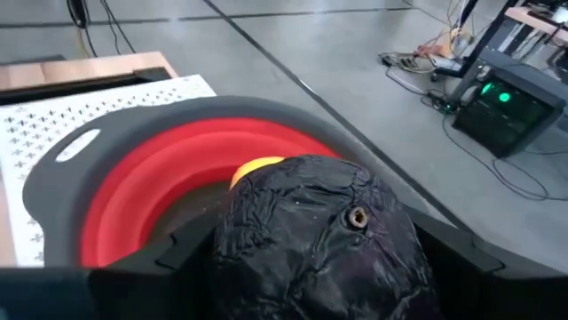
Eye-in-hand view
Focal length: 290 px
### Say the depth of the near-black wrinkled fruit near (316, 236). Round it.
3 inches

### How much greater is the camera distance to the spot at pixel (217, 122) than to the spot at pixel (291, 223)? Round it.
6 inches

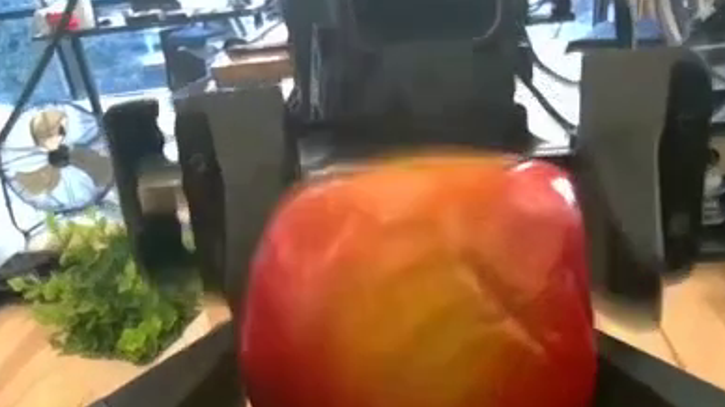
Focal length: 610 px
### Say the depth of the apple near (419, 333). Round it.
3 inches

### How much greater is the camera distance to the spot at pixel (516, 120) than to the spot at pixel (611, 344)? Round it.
3 inches

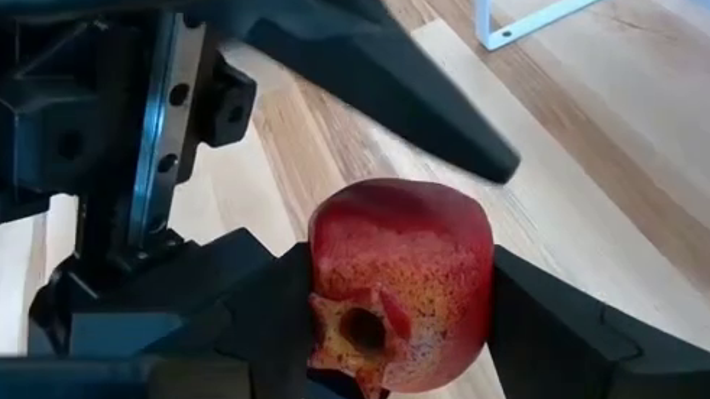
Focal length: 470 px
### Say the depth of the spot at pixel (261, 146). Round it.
14 inches

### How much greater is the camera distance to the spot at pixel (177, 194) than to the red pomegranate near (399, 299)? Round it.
10 inches

